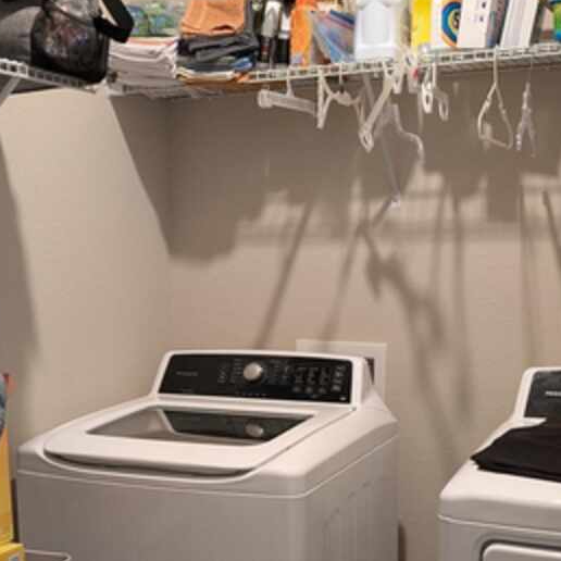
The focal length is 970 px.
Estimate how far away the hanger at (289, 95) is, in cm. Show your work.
Endpoints: (255, 96), (316, 104)
True span: about 16.8 cm
Span in pixels = sqrt((316 - 255)^2 + (104 - 96)^2) = 62 px
Distance from the camera = focal length * true span / span in pixels = 970 * 16.8 / 62 = 262.8 cm
